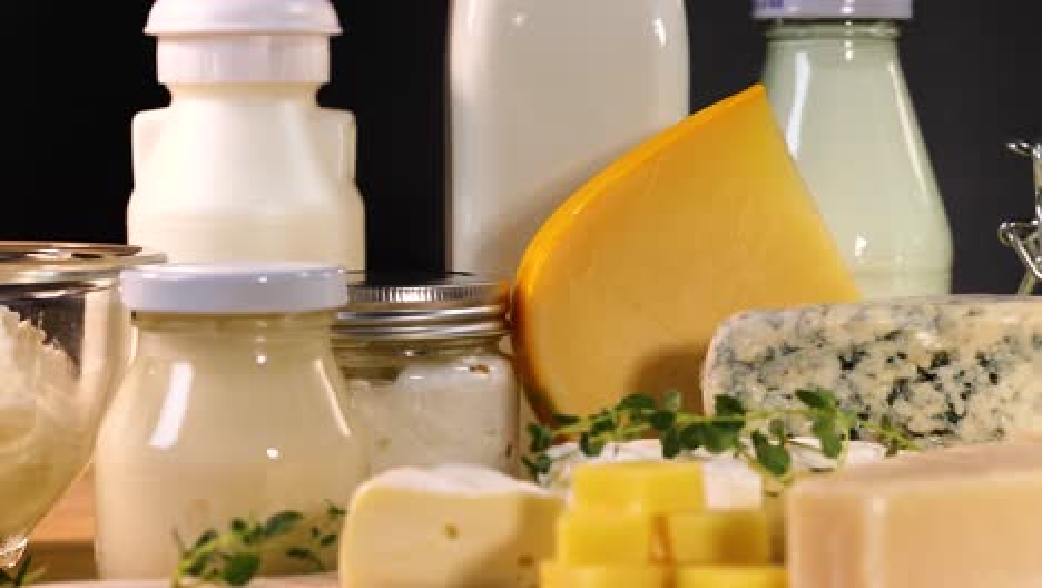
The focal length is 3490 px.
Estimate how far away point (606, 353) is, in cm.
109.4
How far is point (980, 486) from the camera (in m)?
0.86
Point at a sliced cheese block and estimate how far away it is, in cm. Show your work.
Position in the image: (666, 261)
Opposite edges: (524, 373), (791, 163)
Span in pixels = sqrt((791 - 524)^2 + (373 - 163)^2) = 340 px
Real span: about 10.7 cm
Distance from the camera = focal length * real span / span in pixels = 3490 * 10.7 / 340 = 109.8 cm
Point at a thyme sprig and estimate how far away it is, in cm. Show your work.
Position in the image: (720, 430)
Opposite edges: (528, 430), (898, 430)
Span in pixels = 898 - 528 = 370 px
Real span: about 10.0 cm
Distance from the camera = focal length * real span / span in pixels = 3490 * 10.0 / 370 = 94.3 cm
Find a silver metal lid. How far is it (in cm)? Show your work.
Position in the image: (424, 306)
Opposite edges: (337, 315), (508, 304)
Span in pixels = sqrt((508 - 337)^2 + (315 - 304)^2) = 171 px
Real span: about 5.1 cm
Distance from the camera = focal length * real span / span in pixels = 3490 * 5.1 / 171 = 104.1 cm
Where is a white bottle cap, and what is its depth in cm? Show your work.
Position in the image: (234, 288)
Opposite edges: (121, 288), (346, 288)
Span in pixels = 346 - 121 = 225 px
Real span: about 6.0 cm
Distance from the camera = focal length * real span / span in pixels = 3490 * 6.0 / 225 = 93.1 cm
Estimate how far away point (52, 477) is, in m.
1.00
